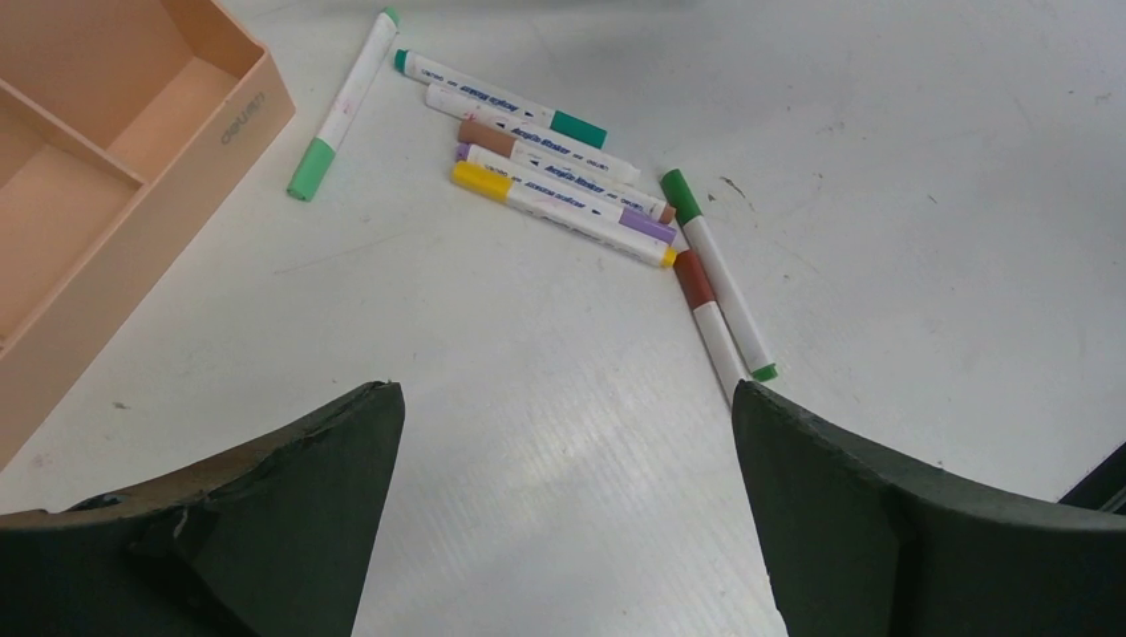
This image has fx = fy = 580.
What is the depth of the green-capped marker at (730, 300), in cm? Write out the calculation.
Actual size ~ 12.3 cm
Endpoints: (669, 172), (768, 380)
Size in pixels = sqrt((768 - 669)**2 + (380 - 172)**2) = 230 px
Distance from the camera = focal length * actual size / size in pixels = 580 * 12.3 / 230 = 31.0 cm
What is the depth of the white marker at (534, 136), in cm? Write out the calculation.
Actual size ~ 12.1 cm
Endpoints: (427, 93), (636, 177)
Size in pixels = sqrt((636 - 427)**2 + (177 - 93)**2) = 225 px
Distance from the camera = focal length * actual size / size in pixels = 580 * 12.1 / 225 = 31.2 cm
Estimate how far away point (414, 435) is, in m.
0.262
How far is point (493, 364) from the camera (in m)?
0.277
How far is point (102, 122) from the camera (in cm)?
26.4
